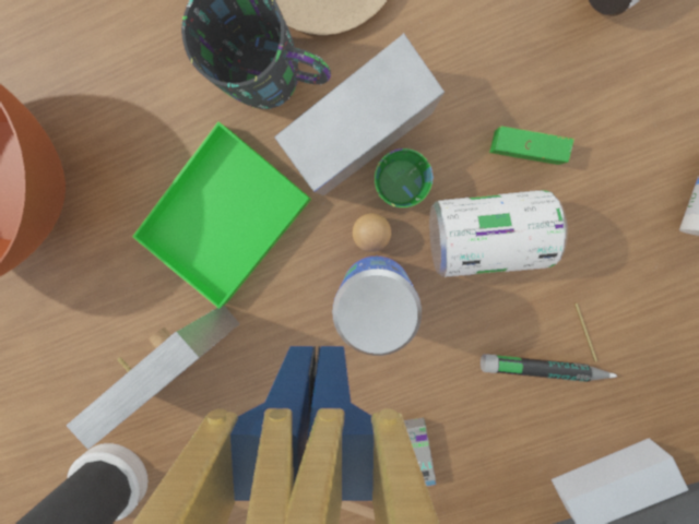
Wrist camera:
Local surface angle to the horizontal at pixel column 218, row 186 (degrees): 0
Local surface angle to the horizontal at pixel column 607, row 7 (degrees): 90
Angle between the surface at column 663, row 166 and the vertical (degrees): 90
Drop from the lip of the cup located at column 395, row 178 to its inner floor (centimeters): 3.8
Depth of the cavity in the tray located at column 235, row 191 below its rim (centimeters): 1.9
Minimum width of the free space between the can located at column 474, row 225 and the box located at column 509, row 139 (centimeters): 3.4
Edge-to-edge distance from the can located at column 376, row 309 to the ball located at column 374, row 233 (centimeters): 0.7
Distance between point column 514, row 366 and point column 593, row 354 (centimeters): 9.0
